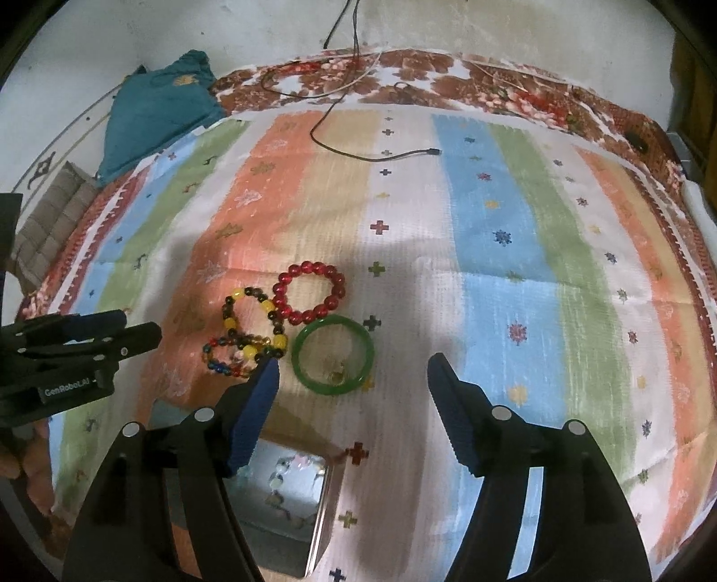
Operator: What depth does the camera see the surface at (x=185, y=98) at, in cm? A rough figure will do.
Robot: It's 50 cm away.
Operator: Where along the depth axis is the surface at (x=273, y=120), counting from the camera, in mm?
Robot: Close to 471 mm.
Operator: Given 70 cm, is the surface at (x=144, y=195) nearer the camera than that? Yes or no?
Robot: Yes
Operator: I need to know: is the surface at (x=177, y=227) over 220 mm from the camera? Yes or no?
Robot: Yes
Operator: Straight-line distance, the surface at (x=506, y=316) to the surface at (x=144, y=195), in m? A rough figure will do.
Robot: Around 0.63 m.
